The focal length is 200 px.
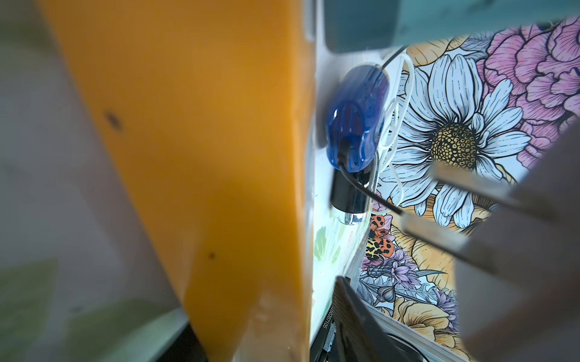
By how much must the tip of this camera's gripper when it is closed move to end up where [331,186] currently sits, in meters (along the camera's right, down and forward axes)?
(0.044, -0.041, 0.096)

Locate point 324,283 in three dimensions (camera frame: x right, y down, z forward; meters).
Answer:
(0.053, 0.131, 0.264)

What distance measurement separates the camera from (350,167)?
143 millimetres

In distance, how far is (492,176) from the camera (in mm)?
415

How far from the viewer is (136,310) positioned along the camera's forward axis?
6.1 centimetres

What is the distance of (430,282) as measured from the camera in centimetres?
53.1

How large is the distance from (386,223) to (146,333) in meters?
0.598

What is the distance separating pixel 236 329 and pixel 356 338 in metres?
0.040

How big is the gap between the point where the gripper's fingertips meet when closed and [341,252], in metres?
0.238

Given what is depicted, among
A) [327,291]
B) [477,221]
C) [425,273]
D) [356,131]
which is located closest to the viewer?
[356,131]

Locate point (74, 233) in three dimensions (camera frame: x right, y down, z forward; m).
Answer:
(-0.046, 0.012, 0.045)

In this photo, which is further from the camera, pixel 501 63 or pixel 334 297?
pixel 501 63

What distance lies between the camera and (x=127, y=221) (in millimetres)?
53

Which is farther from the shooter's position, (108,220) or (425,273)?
(425,273)

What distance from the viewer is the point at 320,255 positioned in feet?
0.707

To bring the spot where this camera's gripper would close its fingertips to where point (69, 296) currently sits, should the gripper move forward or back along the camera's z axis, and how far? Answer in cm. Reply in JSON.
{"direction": "back", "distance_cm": 4.8}

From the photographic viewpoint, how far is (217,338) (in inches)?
2.49

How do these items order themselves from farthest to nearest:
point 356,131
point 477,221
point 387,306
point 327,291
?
1. point 387,306
2. point 477,221
3. point 327,291
4. point 356,131

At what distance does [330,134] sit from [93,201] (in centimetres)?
12.4

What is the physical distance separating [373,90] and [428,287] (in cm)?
61.2

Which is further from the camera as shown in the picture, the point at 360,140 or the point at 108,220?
the point at 360,140

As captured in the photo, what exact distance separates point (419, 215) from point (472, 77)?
29.7 centimetres

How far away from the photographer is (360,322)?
0.067 metres

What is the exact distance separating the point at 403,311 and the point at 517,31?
2.143ft

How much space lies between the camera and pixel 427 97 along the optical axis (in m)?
0.442

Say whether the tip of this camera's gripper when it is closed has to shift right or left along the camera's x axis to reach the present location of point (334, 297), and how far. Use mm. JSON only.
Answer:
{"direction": "right", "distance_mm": 23}

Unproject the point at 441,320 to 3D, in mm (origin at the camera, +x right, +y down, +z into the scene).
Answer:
(419, 362, 540)
